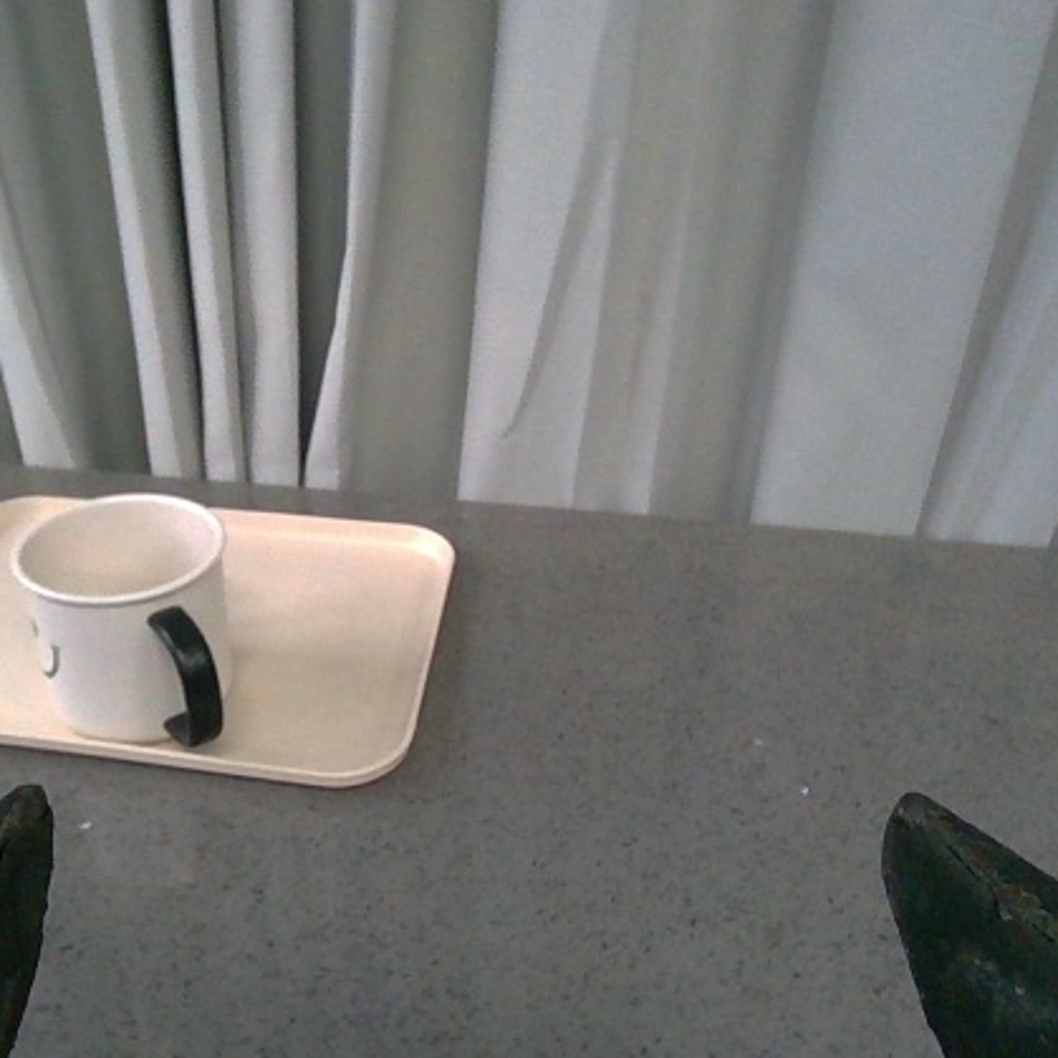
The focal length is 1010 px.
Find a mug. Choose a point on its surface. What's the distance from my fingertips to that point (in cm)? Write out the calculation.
Where the fingertips would meet: pixel (466, 821), depth ≈ 10.0 cm
Mug: pixel (119, 571), depth ≈ 50.6 cm
Forward = object depth - fingertip depth = 50.6 - 10.0 = 40.6 cm
Right of the fingertips ≈ -14.2 cm
Down from the fingertips ≈ -3.4 cm
Distance = sqrt(forward^2 + right^2 + down^2) = sqrt(40.6^2 + (-14.2)^2 + (-3.4)^2) = 43.1 cm
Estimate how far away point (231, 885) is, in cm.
40.0
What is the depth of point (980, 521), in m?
0.610
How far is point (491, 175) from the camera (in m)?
0.553
